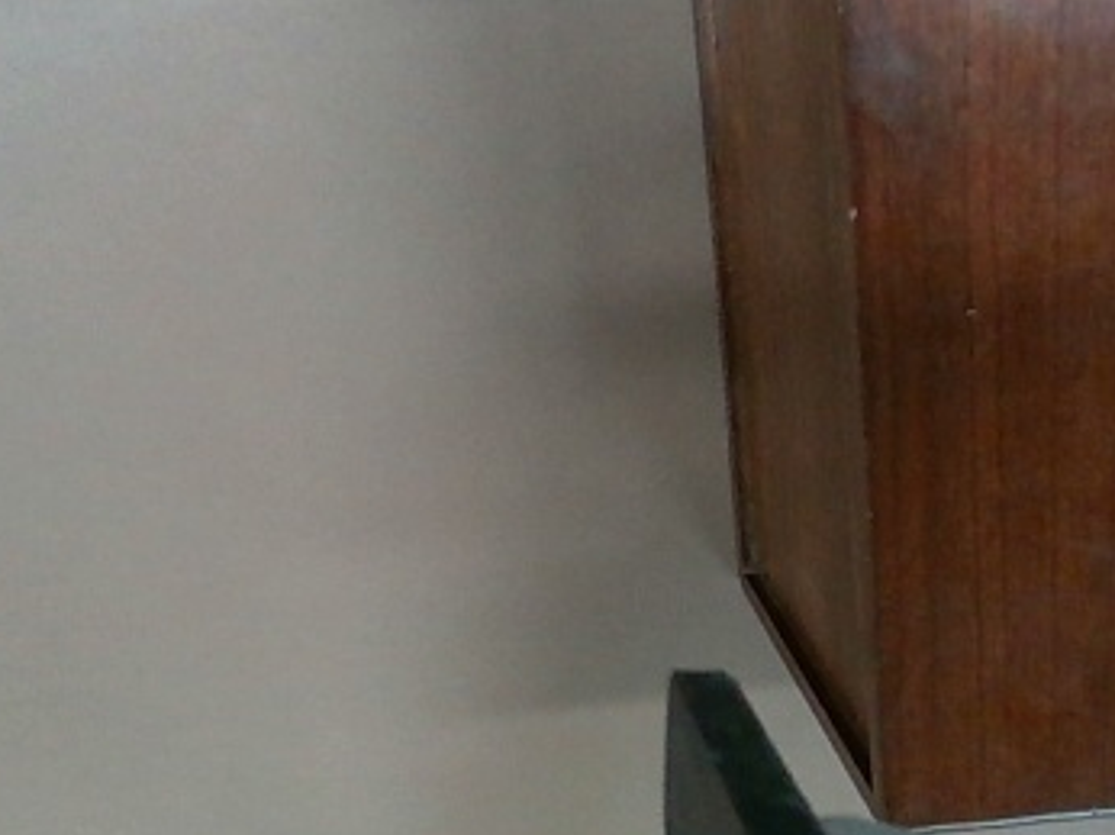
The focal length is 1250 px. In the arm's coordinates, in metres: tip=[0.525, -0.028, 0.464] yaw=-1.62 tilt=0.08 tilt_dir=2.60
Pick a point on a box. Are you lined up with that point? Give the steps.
Box: at (1077, 317)
Spot straight below the gripper: (393, 241)
Gap right in the picture ≈ 0.232 m
Gap up in the picture ≈ 0.002 m
Picture right, in the arm's axes = (cos(yaw), sin(yaw)) = (cos(-1.62), sin(-1.62)) = (-0.049, -0.999)
Picture up, in the arm's axes = (-sin(yaw), cos(yaw)) = (0.999, -0.049)
Move = gap right × picture right + gap up × picture up = 0.232 × (-0.049, -0.999) + 0.002 × (0.999, -0.049) = (-0.009, -0.232) m
New position = tip + move = (0.525, -0.028) + (-0.009, -0.232) = (0.516, -0.260) m
Length of the move = √((-0.009)² + (-0.232)²) = 0.232 m
Lined up (within 0.02 m)? 0.232 ≥ 0.02, so no
